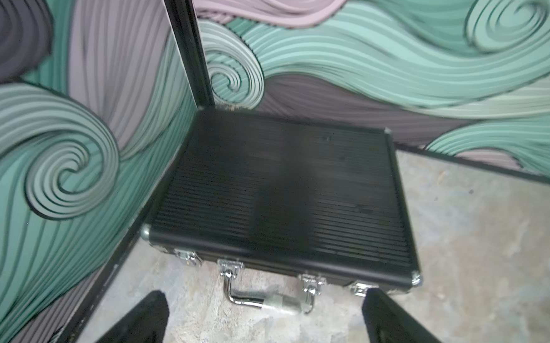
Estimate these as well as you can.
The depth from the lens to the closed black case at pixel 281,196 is 24.8 cm.
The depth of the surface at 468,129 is 36.2 cm.
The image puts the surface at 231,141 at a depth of 29.3 cm.
